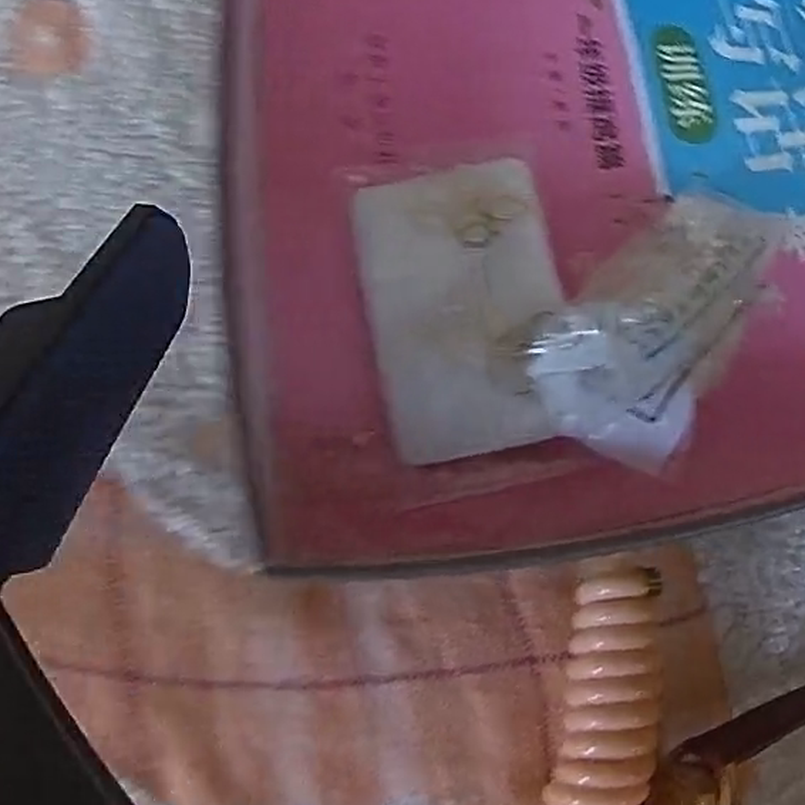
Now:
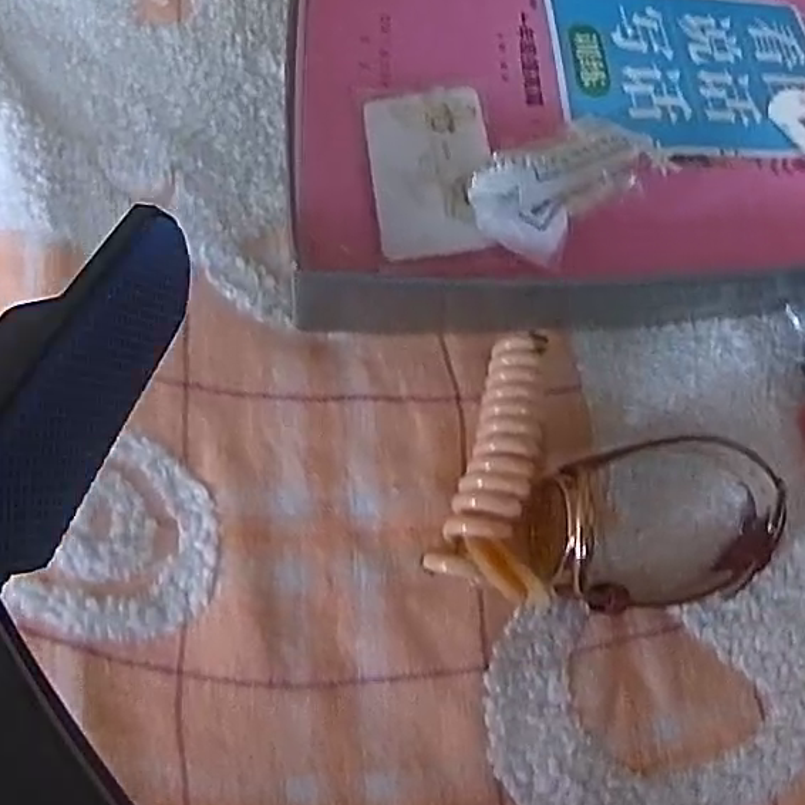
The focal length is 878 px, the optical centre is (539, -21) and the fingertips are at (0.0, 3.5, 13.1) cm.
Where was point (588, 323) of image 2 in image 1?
[713, 523]
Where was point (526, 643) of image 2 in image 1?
out of view
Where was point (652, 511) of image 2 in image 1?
[801, 758]
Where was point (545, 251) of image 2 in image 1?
[657, 453]
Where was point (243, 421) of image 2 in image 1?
[219, 723]
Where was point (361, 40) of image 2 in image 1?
[344, 80]
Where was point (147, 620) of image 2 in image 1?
out of view
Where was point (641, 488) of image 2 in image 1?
[789, 738]
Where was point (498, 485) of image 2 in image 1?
out of view
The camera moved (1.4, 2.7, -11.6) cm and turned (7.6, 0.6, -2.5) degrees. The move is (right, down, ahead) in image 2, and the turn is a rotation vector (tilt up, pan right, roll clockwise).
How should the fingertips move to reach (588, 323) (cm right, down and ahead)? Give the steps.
In image 1: (713, 523)
Lens distortion: too large to triangulate
Estimated depth ≈ 25.2 cm
Right of the camera ≈ 1.5 cm
Down from the camera ≈ 10.5 cm
From the fingertips = (right, down, depth) − fingertips = (1.5, 10.5, 25.2) − (0.0, 3.5, 13.1) = (1.5, 7.0, 12.1) cm
Would the fingertips close on that exact spot? no
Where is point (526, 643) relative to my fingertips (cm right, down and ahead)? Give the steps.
In image 1: out of view, so can't triangulate
Estimated depth ≈ 17.7 cm
Right of the camera ≈ -0.3 cm
Down from the camera ≈ 17.0 cm
From the fingertips = (right, down, depth) − fingertips = (-0.3, 17.0, 17.7) − (0.0, 3.5, 13.1) = (-0.3, 13.5, 4.6) cm
Would the fingertips close on that exact spot? no
